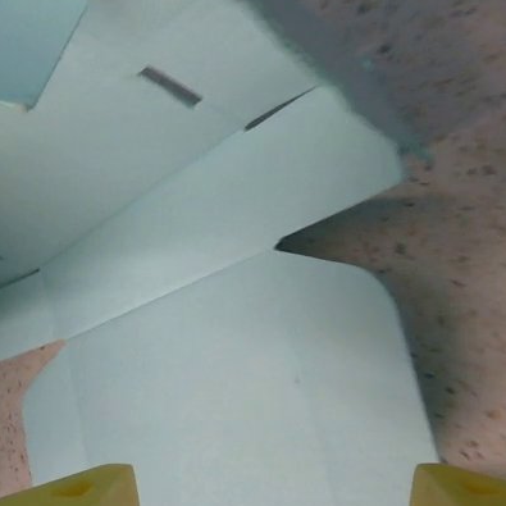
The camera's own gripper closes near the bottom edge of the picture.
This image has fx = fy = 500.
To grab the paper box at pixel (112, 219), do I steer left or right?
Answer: left
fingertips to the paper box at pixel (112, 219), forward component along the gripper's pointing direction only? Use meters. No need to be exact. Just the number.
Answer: 0.15
